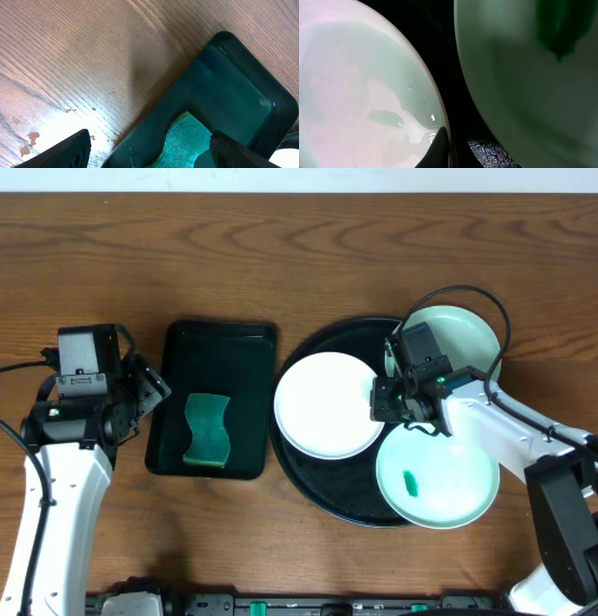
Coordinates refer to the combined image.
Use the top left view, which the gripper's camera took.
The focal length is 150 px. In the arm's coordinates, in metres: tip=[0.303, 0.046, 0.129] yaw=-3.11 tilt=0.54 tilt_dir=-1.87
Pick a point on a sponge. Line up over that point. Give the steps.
Sponge: pixel (182, 140)
Where the gripper would land: (132, 110)
Error right in the picture ≈ 0.069 m
Error up in the picture ≈ -0.038 m
Picture right, in the arm's axes = (cos(yaw), sin(yaw)) = (cos(-3.11), sin(-3.11)) = (-1.000, -0.032)
Picture up, in the arm's axes = (-sin(yaw), cos(yaw)) = (0.032, -1.000)
Move = error right * picture right + error up * picture up = 0.069 * (-1.000, -0.032) + (-0.038) * (0.032, -1.000) = (-0.070, 0.036) m
Goal = tip + move = (0.303, 0.046) + (-0.070, 0.036) = (0.233, 0.082) m
Distance to move = sqrt((-0.070)^2 + 0.036^2) = 0.079 m
Lined up before moving (within 0.02 m)? 0.079 >= 0.02, so no
